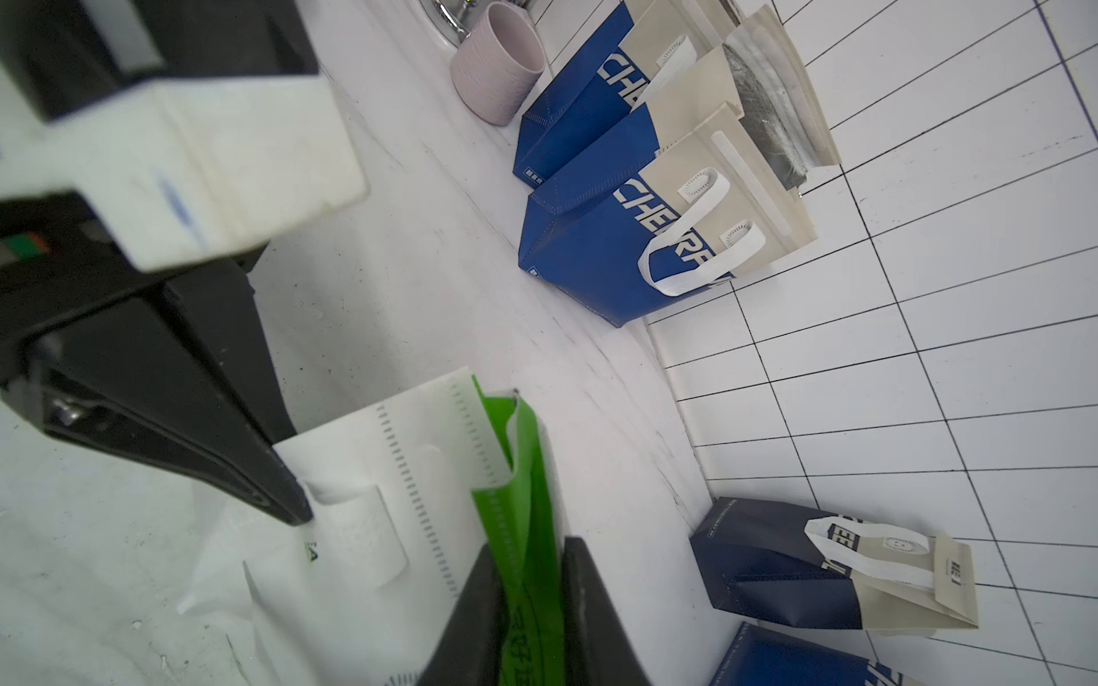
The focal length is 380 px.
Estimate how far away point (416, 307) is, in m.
0.384
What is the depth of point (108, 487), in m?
0.228
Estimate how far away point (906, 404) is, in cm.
46.4
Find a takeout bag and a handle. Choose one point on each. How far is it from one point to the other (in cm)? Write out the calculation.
Takeout bag: pixel (638, 227), depth ~ 40.0 cm
Handle: pixel (718, 265), depth ~ 41.8 cm
Offset across the image ~ 9.8 cm
Depth offset = 41.8 - 40.0 = 1.8 cm
Total distance = sqrt(offset across the image**2 + depth offset**2) = sqrt(9.8**2 + 1.8**2) = 10.0 cm
